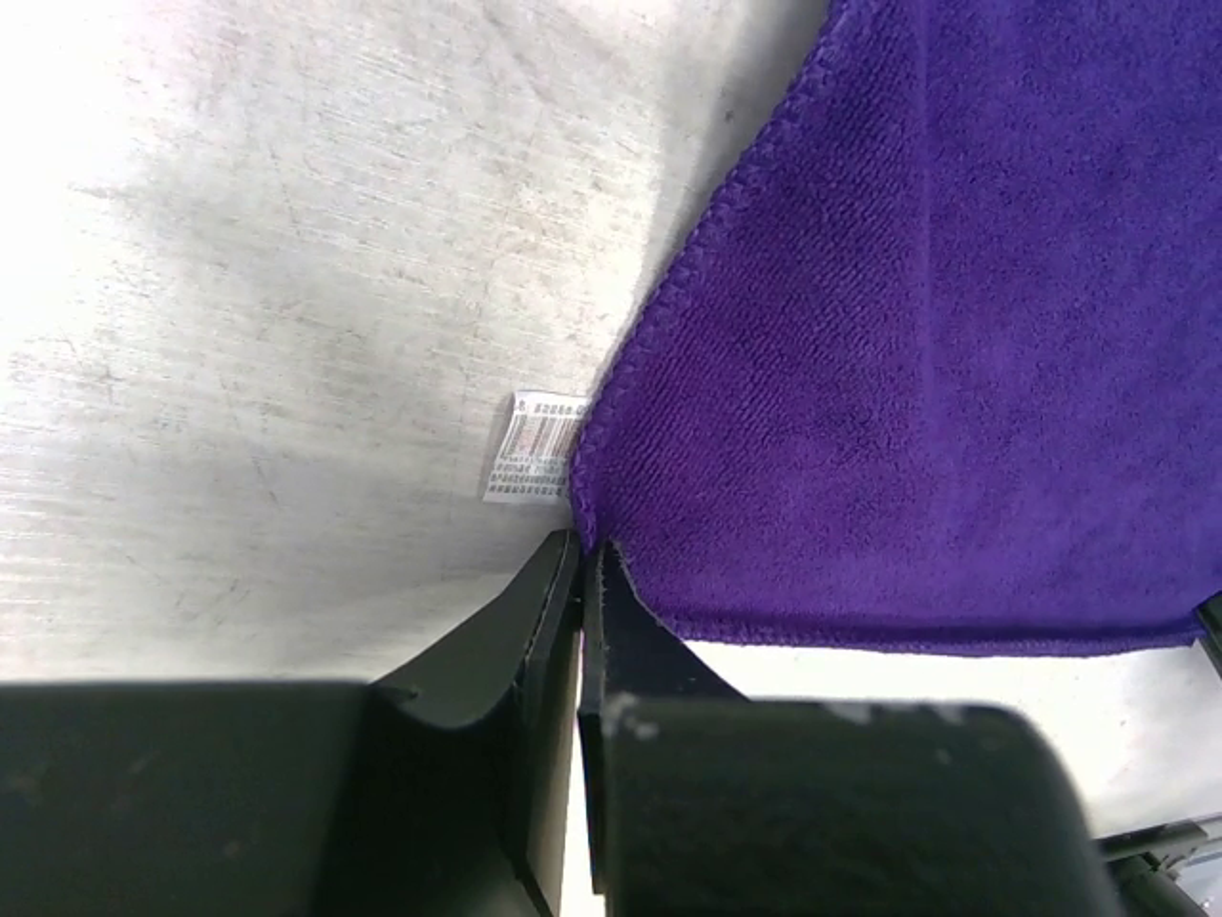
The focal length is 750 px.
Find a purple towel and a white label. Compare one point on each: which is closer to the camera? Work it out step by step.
Purple towel: at (909, 405), depth ≈ 16.7 cm
White label: at (545, 425), depth ≈ 13.6 cm
Depths: 13.6 < 16.7
Closer: white label
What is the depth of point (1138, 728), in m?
0.353
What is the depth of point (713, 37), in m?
0.112
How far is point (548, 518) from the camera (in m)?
0.147
